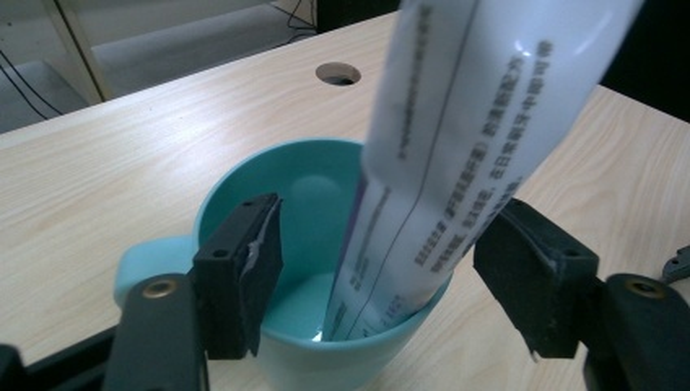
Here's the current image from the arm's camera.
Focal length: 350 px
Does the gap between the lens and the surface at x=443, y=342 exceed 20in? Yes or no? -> no
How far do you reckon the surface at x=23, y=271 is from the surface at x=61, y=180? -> 7.3cm
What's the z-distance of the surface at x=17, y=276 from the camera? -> 19.8cm
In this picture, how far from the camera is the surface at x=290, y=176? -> 15.4cm
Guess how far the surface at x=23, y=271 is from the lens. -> 20.1cm
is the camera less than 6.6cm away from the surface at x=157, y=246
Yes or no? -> no
